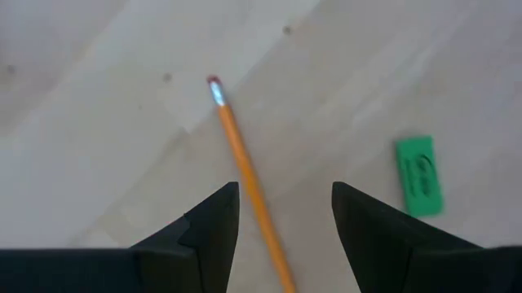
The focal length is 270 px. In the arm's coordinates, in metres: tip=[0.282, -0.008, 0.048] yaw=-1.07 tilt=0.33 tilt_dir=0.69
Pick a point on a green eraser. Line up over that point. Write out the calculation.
Green eraser: pixel (416, 155)
Going straight down, the gripper lands at: (285, 178)
Offset right in the image ~ 0.073 m
Offset up in the image ~ 0.013 m
Image right, in the arm's axes = (cos(yaw), sin(yaw)) = (cos(-1.07), sin(-1.07)) = (0.480, -0.877)
Image up, in the arm's axes = (-sin(yaw), cos(yaw)) = (0.877, 0.480)
Move = offset right * image right + offset up * image up = 0.073 * (0.480, -0.877) + 0.013 * (0.877, 0.480) = (0.046, -0.058) m
New position = tip + move = (0.282, -0.008) + (0.046, -0.058) = (0.328, -0.066) m
Distance to move = sqrt(0.046**2 + (-0.058)**2) = 0.074 m
Lined up before moving (within 0.02 m)? 0.074 >= 0.02, so no
